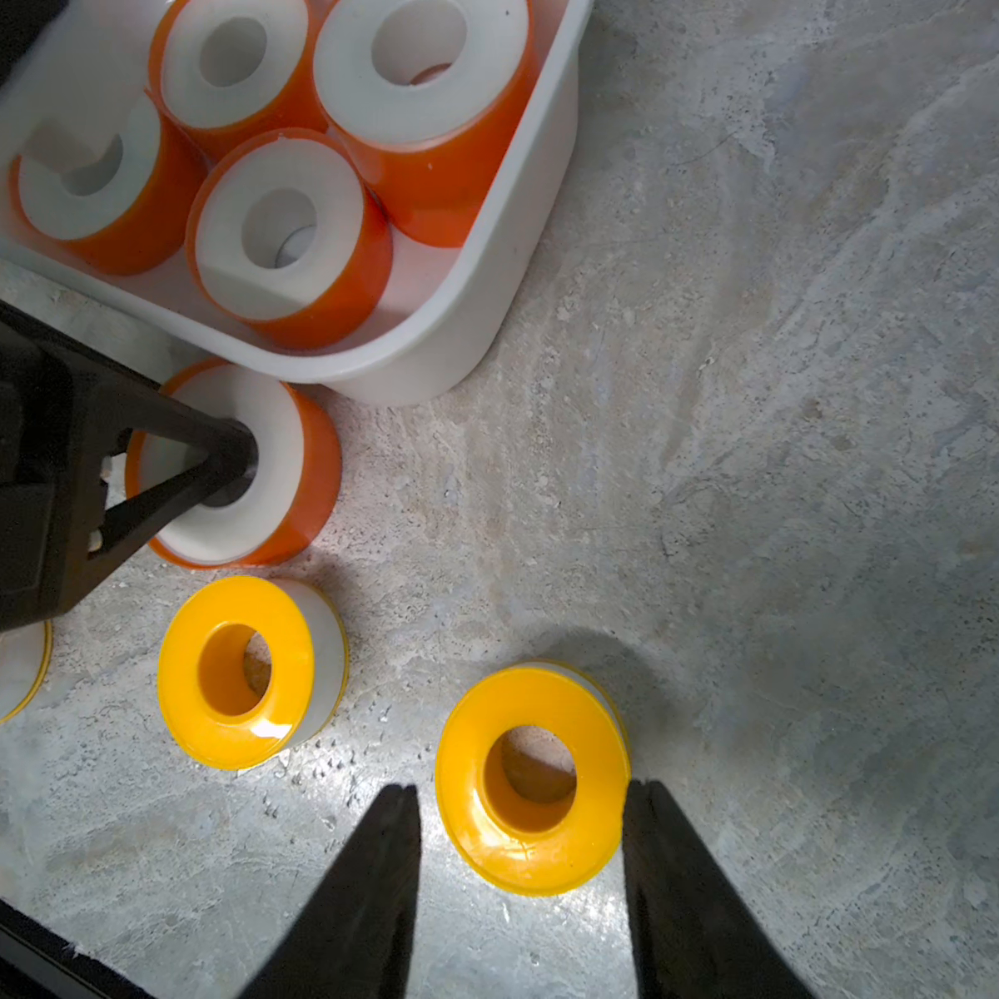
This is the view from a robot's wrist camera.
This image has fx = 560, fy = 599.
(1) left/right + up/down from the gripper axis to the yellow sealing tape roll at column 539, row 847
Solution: right: 0.8 cm and down: 6.5 cm
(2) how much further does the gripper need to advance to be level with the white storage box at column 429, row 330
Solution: 8.4 cm
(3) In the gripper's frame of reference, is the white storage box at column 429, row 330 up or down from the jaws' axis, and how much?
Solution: up: 5.8 cm
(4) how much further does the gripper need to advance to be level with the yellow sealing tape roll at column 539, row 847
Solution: 3.7 cm
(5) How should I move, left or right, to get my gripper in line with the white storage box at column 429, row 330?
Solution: left
